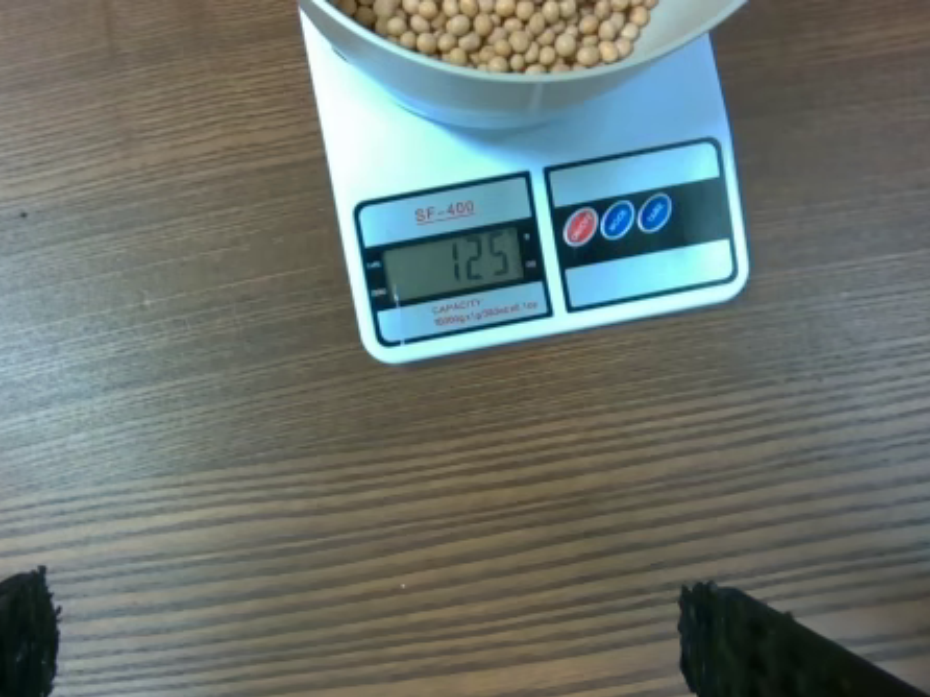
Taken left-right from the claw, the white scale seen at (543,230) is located 60 mm to the right.
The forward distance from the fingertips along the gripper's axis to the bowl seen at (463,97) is 136 mm.
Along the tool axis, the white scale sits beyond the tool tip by 184 mm.
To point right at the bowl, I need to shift 23 mm to the right and 59 mm up.
